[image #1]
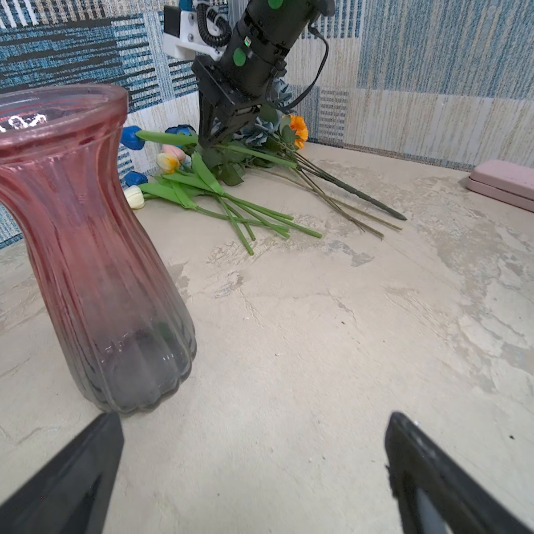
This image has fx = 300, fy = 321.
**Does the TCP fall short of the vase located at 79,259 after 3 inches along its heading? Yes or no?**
Yes

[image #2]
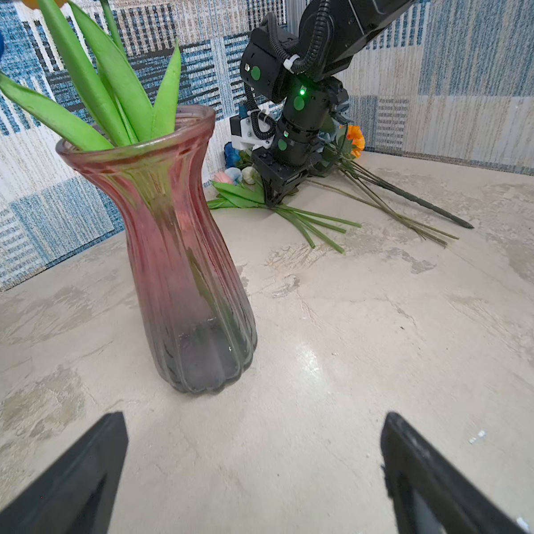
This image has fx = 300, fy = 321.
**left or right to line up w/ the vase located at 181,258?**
Left

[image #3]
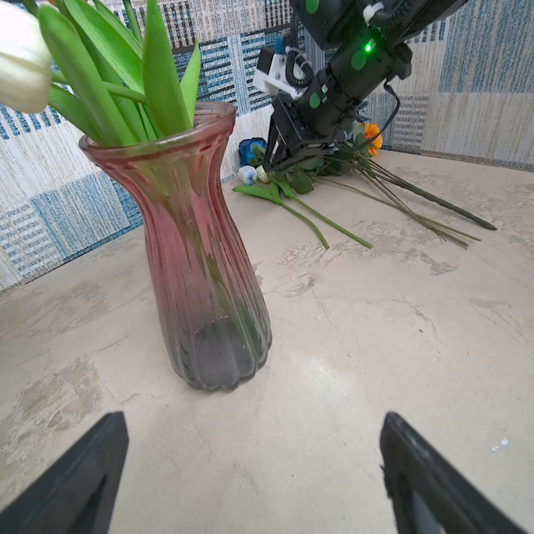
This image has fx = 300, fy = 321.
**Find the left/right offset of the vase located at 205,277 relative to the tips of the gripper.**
Left: 1.2 inches

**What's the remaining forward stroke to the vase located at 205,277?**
About 5.2 inches

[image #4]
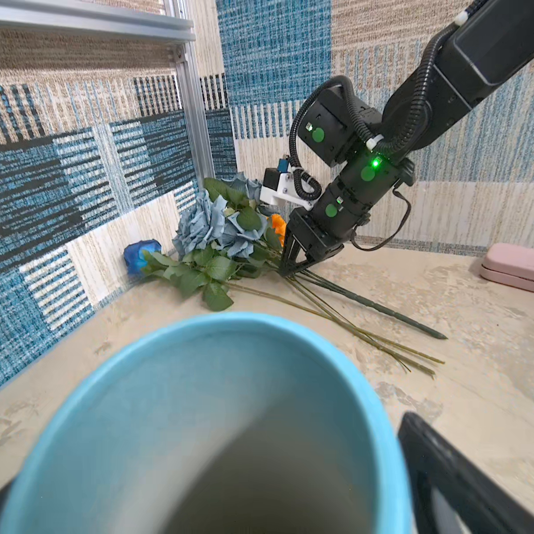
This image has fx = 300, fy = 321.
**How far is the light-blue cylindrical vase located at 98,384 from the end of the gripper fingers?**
About 1.9 inches

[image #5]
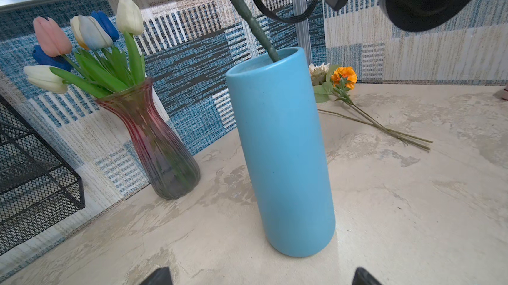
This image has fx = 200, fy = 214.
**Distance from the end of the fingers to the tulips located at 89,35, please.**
About 15.3 inches

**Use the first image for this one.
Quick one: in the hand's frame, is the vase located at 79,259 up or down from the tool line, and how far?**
Up: 0.3 inches

